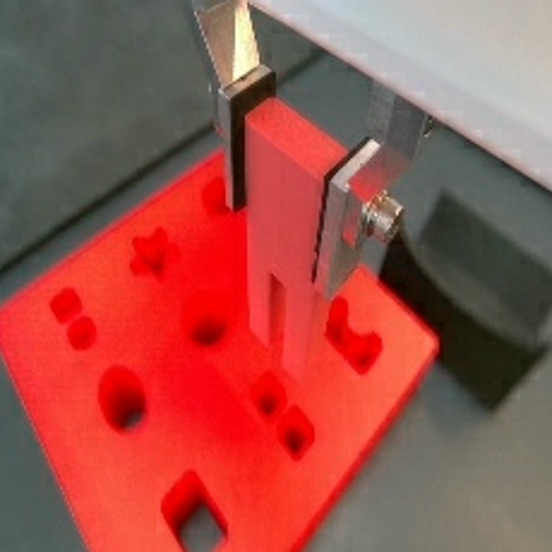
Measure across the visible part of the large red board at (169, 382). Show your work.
Real size ≈ 23.8 cm
Opposite edges: (38, 279), (327, 506)
Size in the image = √((327 - 38)² + (506 - 279)²) = 367 px
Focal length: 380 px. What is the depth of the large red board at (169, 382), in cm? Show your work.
Distance = focal length × real size / size in the image = 380 × 23.8 / 367 = 24.6 cm
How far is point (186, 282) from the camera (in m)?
0.28
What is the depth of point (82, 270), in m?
0.29
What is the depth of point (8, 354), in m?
0.25
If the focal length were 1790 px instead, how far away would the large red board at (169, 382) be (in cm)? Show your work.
Distance = focal length × real size / size in the image = 1790 × 23.8 / 367 = 116.1 cm
